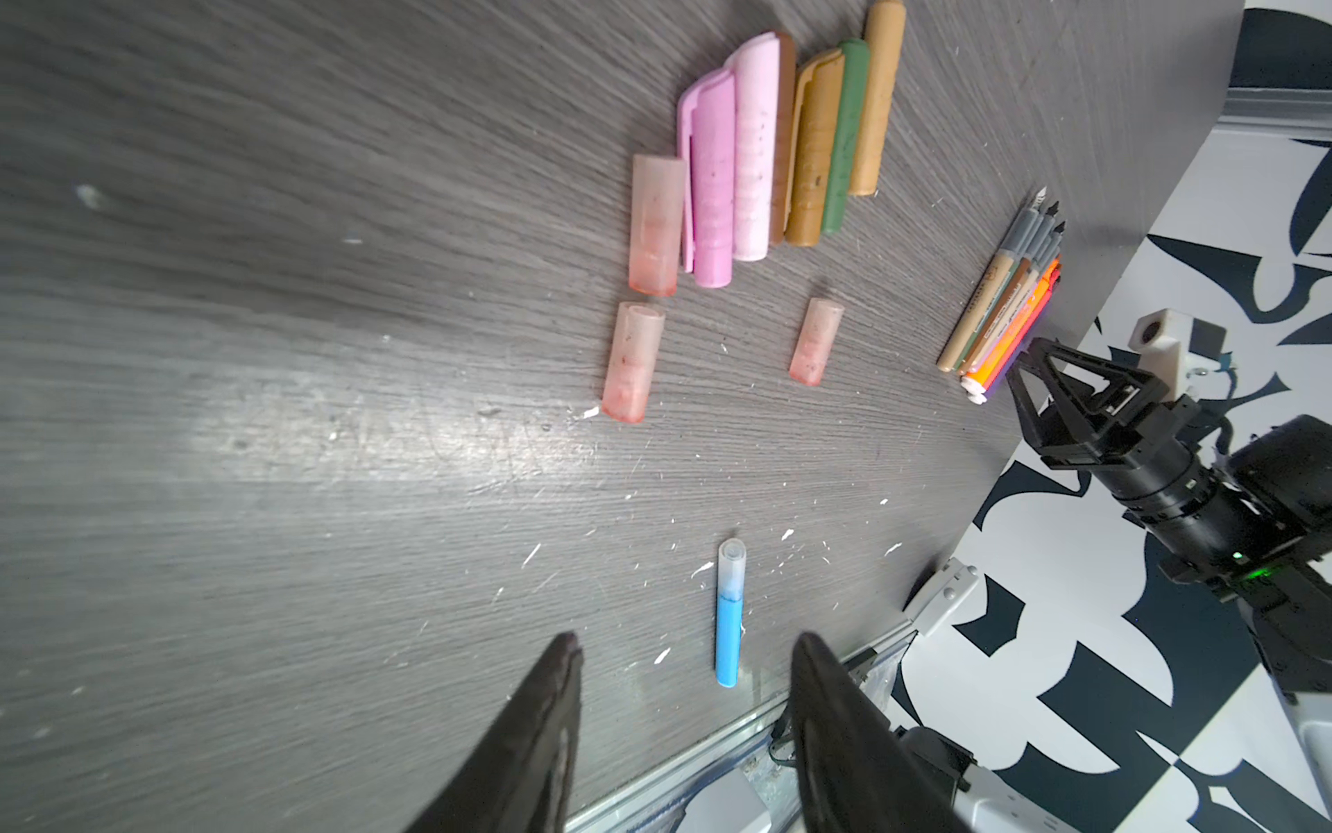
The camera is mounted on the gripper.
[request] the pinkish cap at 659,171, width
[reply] 0.6in
